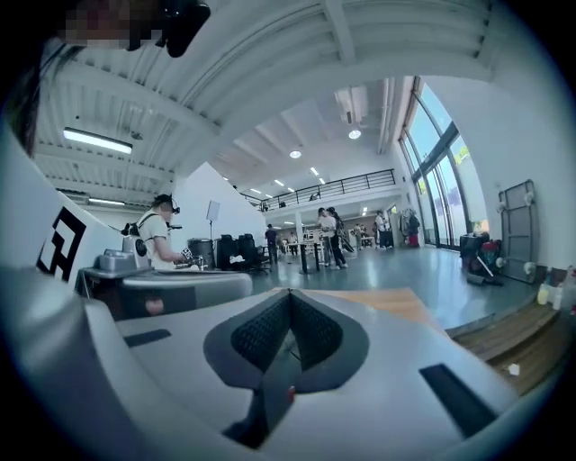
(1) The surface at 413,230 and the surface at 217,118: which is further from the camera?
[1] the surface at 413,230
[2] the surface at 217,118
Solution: [1]
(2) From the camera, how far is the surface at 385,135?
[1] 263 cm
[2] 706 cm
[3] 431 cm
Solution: [3]
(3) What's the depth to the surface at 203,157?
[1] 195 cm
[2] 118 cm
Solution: [1]
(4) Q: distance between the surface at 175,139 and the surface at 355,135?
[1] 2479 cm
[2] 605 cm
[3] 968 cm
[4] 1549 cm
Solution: [2]
